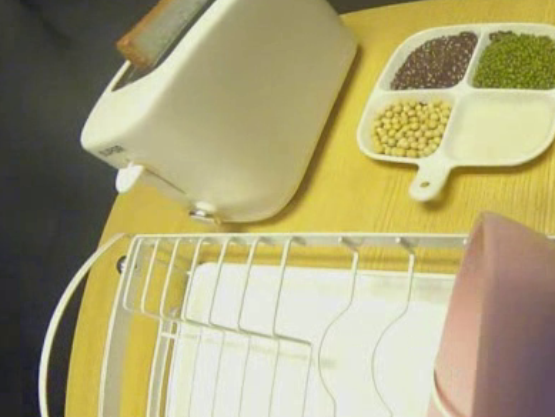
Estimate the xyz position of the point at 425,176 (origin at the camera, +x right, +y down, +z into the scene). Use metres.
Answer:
(0.099, -0.025, 0.305)

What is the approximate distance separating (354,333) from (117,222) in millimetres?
423

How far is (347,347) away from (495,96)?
22.9cm

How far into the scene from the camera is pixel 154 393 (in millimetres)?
383

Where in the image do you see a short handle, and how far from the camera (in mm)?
[430, 184], 298 mm

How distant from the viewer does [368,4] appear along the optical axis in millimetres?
521

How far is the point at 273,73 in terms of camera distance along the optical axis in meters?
0.355

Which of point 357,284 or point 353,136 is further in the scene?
point 353,136

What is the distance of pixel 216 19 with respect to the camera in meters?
0.310

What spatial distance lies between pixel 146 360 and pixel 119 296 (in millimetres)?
124

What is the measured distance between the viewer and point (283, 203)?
0.386 metres

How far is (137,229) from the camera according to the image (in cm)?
55.2

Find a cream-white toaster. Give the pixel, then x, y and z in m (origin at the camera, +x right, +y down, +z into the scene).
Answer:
[227,104], at (-0.041, -0.081, 0.325)

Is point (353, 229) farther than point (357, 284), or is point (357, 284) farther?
point (353, 229)

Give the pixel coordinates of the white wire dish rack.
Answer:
(256,380)

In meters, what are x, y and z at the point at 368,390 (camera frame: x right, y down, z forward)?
(0.050, 0.127, 0.265)

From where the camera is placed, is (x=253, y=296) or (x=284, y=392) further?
(x=253, y=296)

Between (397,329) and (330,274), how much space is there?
0.067 m

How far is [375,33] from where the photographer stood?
46.8cm

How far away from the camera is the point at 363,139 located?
14.26 inches
